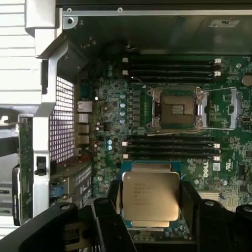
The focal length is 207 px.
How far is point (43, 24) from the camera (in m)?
0.203
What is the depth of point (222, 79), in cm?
34.4
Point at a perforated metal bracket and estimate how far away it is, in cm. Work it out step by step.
Location: (62, 123)
Edges: (61, 78), (61, 161)
Size in the image = 161 - 78 = 83 px
Actual size ~ 10.9 cm
Distance = focal length * actual size / size in the image = 207 * 10.9 / 83 = 27.2 cm
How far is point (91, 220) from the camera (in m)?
0.101
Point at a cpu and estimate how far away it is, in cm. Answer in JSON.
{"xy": [150, 196], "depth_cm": 14.2}
